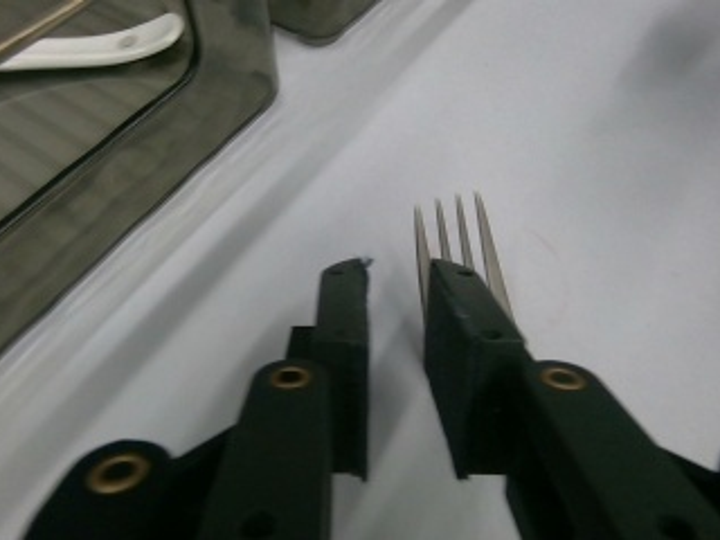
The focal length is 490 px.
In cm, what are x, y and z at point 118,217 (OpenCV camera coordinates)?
(-6.6, -1.4, 13.2)

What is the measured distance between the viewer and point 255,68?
5.96 inches

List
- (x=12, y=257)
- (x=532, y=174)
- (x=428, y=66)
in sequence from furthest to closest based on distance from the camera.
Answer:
1. (x=428, y=66)
2. (x=532, y=174)
3. (x=12, y=257)

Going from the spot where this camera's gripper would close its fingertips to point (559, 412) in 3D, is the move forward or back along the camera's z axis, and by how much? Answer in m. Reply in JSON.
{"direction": "back", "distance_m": 0.052}

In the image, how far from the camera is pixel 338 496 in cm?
11.0

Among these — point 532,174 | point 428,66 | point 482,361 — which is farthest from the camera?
point 428,66

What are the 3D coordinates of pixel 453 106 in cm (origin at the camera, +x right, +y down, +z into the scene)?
(3.3, -5.8, 17.3)

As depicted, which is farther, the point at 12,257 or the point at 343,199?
the point at 343,199

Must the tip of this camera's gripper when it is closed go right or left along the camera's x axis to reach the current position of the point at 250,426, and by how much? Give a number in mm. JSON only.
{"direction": "left", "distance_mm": 21}

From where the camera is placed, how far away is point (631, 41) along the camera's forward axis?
0.19m

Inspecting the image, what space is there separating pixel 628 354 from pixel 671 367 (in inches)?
0.44

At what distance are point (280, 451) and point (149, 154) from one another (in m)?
0.10

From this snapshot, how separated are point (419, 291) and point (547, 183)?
6.0cm

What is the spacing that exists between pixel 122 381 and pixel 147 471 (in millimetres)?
73

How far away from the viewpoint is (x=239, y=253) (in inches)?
5.52

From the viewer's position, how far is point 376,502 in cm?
11.0

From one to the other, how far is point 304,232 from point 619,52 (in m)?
0.15

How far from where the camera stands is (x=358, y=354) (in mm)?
75

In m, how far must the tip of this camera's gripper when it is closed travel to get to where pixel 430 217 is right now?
0.04

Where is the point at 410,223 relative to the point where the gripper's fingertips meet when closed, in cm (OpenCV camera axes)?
(0.7, -2.1, 3.4)

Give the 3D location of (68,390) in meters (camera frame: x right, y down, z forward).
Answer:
(-0.072, 0.030, 0.119)

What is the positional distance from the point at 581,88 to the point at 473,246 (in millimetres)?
84

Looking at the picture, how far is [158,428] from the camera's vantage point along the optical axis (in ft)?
0.38

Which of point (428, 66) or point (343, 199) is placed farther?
point (428, 66)

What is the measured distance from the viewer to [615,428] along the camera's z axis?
0.06 meters

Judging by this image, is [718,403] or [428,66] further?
[428,66]

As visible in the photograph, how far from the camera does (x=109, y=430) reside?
4.52 inches
